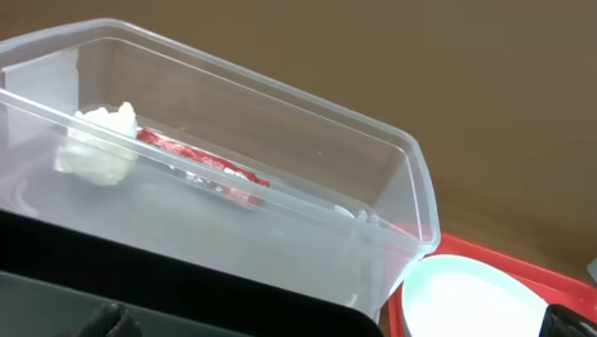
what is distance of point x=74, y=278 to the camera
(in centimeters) 27.0 cm
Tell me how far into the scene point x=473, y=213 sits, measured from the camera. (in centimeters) 54.7 cm
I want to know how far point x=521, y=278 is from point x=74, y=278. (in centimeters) 42.4 cm
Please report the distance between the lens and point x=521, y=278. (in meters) 0.438 m
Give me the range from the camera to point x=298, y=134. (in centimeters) 41.9 cm
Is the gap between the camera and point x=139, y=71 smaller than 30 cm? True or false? False
